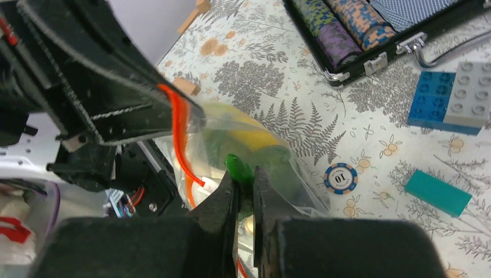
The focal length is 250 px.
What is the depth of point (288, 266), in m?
0.030
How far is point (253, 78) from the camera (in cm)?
44.3
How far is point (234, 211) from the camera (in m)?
0.081
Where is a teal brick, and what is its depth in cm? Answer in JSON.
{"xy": [437, 191], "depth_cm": 24.8}
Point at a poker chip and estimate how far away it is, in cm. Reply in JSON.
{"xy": [340, 177], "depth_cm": 30.9}
